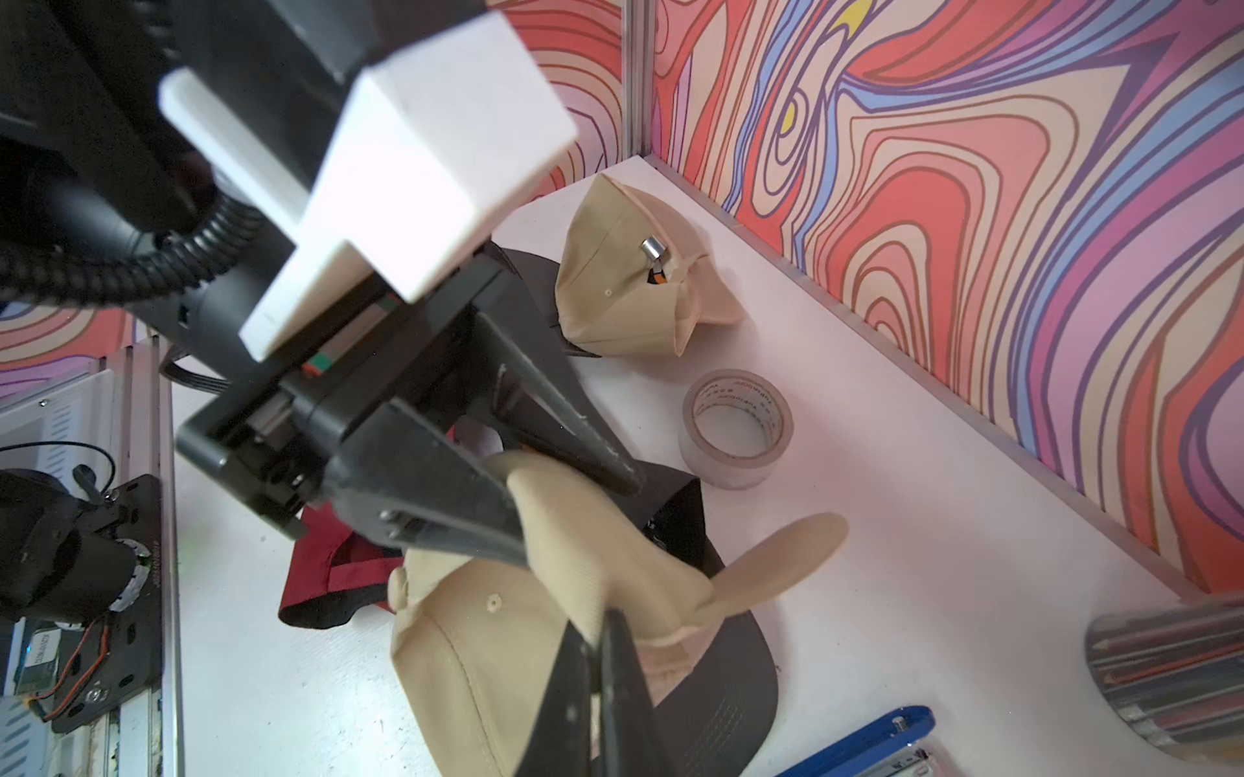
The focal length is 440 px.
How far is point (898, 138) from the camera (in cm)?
41.5
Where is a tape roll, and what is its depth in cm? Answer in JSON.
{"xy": [736, 390], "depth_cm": 43.7}
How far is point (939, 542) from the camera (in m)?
0.375
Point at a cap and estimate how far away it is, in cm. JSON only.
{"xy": [632, 300], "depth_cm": 42.0}
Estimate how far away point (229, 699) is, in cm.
34.2
